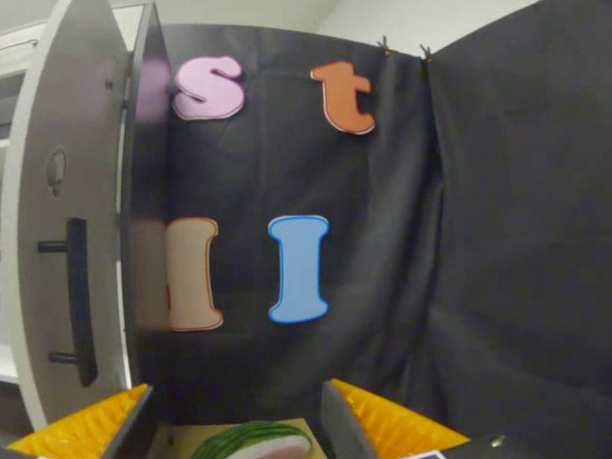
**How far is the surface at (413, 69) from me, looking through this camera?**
It's roughly 99.4 cm from the lens.

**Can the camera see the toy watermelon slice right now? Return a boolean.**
true

